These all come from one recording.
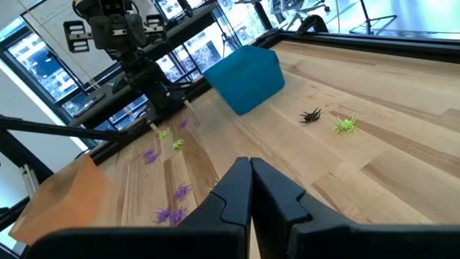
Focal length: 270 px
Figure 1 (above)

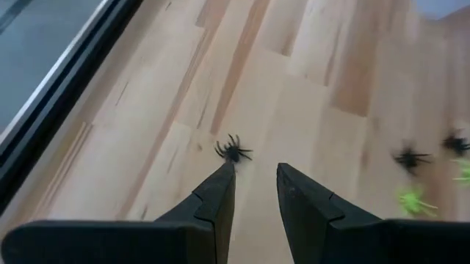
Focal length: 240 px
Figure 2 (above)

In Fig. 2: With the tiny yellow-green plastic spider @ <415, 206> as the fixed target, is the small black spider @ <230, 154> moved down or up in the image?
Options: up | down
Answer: down
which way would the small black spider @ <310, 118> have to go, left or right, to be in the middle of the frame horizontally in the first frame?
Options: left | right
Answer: left
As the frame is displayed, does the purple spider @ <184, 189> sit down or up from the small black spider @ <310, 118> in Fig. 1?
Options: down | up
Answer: down
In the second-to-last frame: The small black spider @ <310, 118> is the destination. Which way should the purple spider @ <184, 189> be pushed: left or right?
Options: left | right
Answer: right
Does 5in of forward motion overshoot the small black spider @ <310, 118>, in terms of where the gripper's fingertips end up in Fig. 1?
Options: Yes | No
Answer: No
